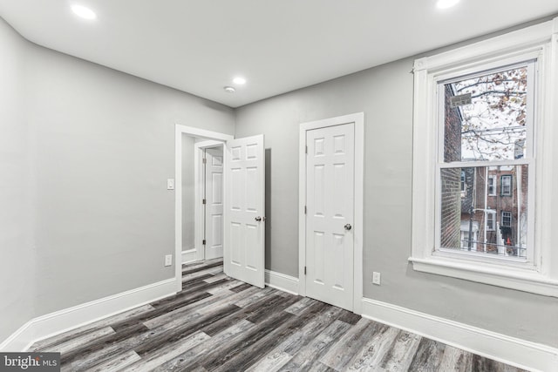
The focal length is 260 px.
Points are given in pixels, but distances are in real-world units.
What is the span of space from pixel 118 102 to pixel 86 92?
0.27 metres

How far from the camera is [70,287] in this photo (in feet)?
7.72

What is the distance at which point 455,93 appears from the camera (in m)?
2.27

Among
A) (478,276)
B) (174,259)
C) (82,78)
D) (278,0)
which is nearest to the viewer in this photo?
(278,0)

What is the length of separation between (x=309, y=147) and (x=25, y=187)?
2.61 metres

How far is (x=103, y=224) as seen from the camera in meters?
2.55

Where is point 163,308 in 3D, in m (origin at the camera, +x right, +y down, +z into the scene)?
(-1.23, 1.30, 2.76)

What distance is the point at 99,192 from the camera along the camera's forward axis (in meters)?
2.53

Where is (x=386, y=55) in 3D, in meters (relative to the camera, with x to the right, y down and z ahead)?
(0.97, -1.18, 2.35)

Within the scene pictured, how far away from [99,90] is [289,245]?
103 inches

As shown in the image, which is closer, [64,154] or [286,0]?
[286,0]

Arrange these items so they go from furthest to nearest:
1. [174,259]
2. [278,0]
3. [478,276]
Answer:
[174,259]
[478,276]
[278,0]

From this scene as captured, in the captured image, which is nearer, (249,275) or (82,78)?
(82,78)

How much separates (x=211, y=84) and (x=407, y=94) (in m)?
2.08

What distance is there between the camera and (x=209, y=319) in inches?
101

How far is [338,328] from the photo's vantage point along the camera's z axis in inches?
94.9

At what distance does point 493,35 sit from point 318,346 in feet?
9.21

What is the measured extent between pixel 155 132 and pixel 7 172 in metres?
1.31

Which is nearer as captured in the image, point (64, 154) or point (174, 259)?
point (64, 154)

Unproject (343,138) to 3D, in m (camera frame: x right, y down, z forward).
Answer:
(0.69, -0.51, 2.77)

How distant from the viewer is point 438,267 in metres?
2.21

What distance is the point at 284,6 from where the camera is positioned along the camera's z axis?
1725mm

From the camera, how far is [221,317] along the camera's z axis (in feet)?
8.52
